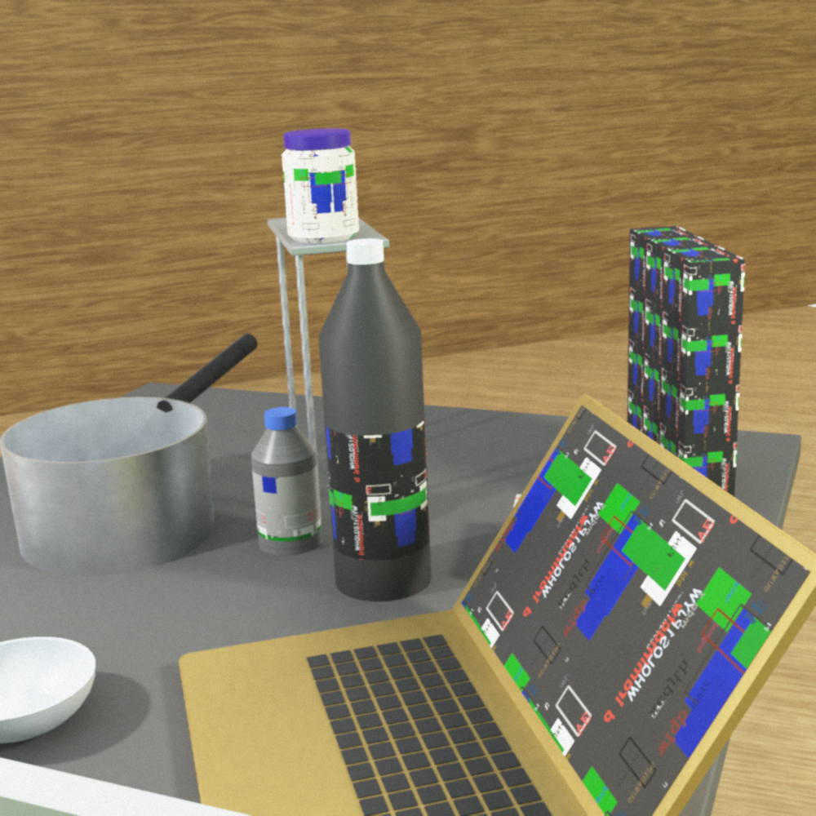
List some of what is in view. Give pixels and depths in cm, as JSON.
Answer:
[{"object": "box", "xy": [685, 348], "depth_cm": 110.1}]

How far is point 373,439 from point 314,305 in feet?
11.393

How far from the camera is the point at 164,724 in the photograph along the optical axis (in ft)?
2.872

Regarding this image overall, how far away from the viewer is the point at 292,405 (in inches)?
52.83

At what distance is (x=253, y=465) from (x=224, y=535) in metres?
0.103

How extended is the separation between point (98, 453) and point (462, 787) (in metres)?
0.664

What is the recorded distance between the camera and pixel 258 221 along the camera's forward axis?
4.275 meters

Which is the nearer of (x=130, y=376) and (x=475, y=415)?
(x=475, y=415)

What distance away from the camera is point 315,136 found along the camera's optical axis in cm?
110.4

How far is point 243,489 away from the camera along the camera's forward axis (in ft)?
4.323

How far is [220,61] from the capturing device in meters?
4.078

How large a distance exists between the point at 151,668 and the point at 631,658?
39.9cm

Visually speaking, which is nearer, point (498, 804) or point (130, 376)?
point (498, 804)

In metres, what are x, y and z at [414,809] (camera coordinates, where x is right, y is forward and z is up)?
(0.004, 0.746, -0.253)

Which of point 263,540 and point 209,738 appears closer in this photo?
point 209,738

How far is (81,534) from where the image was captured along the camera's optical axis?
1108 millimetres

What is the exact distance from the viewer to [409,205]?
4446 mm

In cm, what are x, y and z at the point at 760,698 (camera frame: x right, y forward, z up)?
(66.9, 225.2, -55.0)
